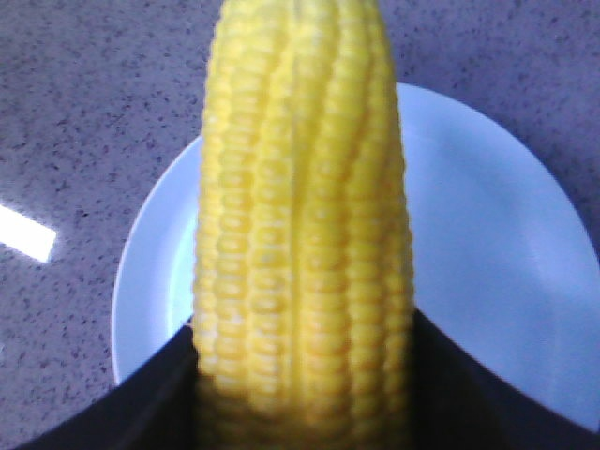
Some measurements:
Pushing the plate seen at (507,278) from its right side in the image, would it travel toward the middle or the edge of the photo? the middle
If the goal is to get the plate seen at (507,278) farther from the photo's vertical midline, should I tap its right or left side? left
